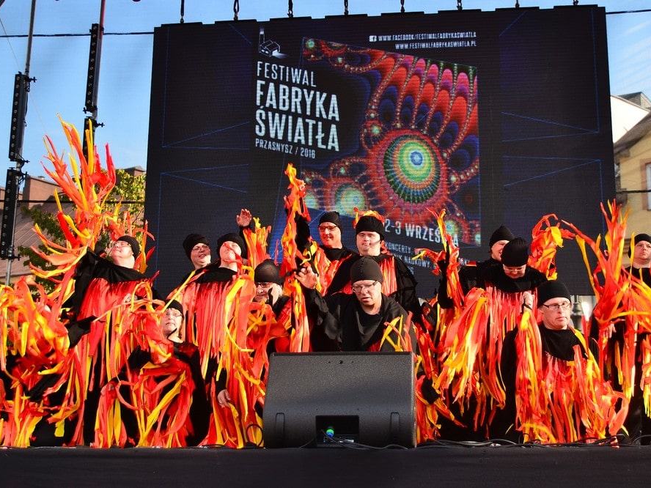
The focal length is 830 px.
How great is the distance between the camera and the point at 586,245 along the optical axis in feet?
23.7

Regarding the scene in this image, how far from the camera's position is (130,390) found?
16.1 ft

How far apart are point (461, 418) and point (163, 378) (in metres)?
1.72

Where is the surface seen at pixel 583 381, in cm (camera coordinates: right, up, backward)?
(127, -68, -405)

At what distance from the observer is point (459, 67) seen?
776 cm

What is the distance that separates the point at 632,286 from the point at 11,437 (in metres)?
3.60

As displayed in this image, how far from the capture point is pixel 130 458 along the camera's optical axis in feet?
9.59

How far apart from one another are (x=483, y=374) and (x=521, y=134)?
3.80m

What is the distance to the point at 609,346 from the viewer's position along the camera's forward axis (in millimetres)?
4819

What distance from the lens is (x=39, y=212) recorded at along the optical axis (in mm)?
11420

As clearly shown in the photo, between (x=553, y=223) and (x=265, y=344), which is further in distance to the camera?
(x=553, y=223)

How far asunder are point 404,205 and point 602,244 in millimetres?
1781

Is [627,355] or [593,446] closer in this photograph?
[593,446]

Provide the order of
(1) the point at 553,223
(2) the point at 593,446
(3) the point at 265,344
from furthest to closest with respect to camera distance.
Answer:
(1) the point at 553,223, (3) the point at 265,344, (2) the point at 593,446

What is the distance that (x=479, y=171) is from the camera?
7.55 meters

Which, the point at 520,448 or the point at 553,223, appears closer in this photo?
the point at 520,448

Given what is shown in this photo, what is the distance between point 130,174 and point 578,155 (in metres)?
8.58

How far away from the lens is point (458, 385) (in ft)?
14.1

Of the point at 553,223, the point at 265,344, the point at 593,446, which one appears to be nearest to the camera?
the point at 593,446

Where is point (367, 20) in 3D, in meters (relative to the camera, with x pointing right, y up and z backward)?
(0.41, 2.15, -7.92)

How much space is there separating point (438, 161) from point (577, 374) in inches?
150

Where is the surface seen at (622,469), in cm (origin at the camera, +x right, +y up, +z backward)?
(98, -74, -269)

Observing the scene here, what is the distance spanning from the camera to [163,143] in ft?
26.0
